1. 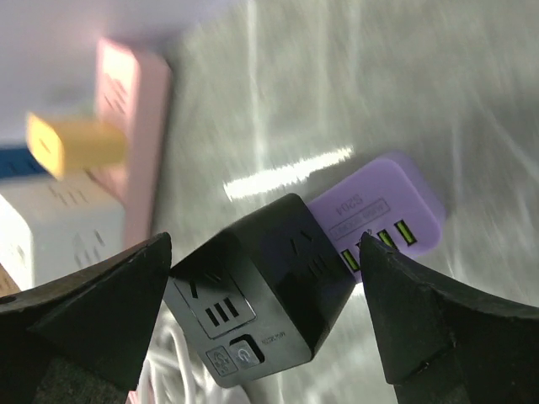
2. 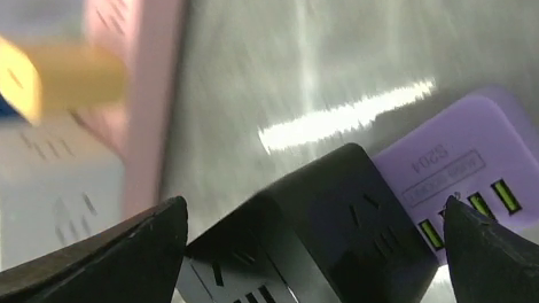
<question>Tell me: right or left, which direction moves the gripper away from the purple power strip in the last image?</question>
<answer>left</answer>
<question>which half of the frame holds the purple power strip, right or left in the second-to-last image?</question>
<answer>right</answer>
